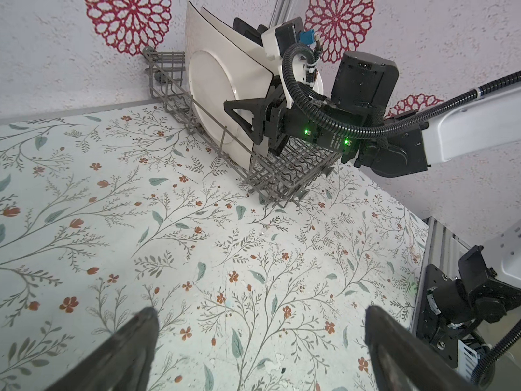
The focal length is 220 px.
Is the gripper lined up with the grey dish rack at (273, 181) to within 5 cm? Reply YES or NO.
NO.
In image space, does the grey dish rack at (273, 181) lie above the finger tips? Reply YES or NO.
YES.
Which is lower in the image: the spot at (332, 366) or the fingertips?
In the image, the spot at (332, 366) appears lower than the fingertips.
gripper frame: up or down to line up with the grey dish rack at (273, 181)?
It's down in the gripper's frame.
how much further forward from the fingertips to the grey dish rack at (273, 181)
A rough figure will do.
0.40 m ahead.
